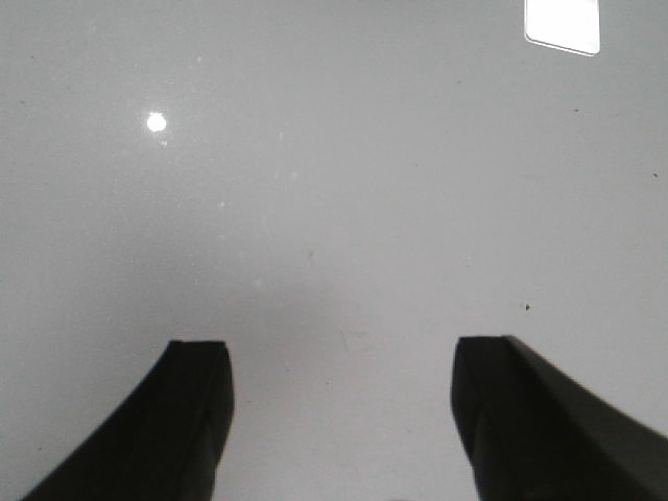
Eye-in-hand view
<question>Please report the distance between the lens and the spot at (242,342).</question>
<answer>0.310 m or so.</answer>
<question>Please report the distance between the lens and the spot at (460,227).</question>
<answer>0.360 m or so.</answer>
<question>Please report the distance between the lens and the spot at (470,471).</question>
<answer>0.304 m or so.</answer>
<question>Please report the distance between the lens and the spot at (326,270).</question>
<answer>0.334 m or so.</answer>
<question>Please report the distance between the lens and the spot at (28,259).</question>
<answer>0.309 m or so.</answer>
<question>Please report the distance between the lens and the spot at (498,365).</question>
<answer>0.099 m or so.</answer>
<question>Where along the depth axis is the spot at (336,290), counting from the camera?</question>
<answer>I'd estimate 0.330 m.</answer>
